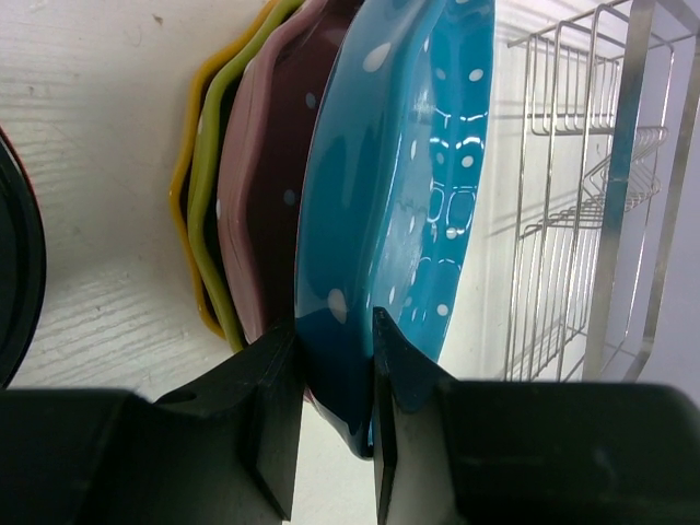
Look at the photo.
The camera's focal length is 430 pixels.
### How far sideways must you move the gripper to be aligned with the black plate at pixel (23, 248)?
9.2 cm to the left, more or less.

